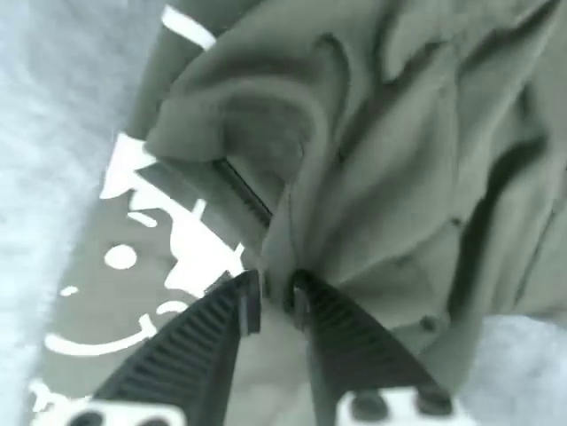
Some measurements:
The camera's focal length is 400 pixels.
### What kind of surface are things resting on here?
A pale grey, mottled surface

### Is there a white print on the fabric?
Yes, the fabric has a white printed design on it.

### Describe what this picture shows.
A dark two-fingered gripper reaches down to a crumpled grey-green cloth with a white printed design, lying on a pale surface.

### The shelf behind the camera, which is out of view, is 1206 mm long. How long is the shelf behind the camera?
The shelf behind the camera is 1206 mm long.

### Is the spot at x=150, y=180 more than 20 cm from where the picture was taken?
No.

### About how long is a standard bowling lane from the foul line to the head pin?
It is about 18.3 metres, or 60 feet, from the foul line to the head pin.

